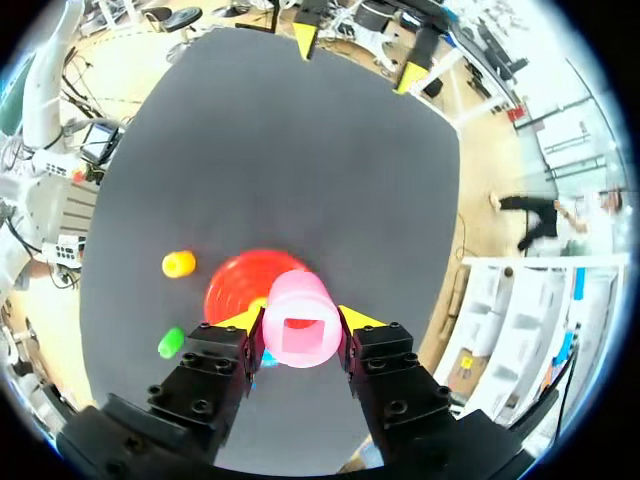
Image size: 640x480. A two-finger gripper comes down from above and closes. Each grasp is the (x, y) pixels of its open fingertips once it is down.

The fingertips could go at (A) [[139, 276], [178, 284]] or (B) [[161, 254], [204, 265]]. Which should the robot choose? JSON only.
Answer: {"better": "B", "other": "slips"}

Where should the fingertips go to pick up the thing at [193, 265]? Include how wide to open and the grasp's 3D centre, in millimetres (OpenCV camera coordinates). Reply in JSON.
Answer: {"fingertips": [[178, 244], [187, 283]], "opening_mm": 52, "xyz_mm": [-165, 40, 241]}

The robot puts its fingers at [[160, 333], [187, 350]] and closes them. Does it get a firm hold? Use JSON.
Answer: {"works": true}

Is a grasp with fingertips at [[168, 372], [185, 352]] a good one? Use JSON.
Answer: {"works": false, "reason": "slips"}

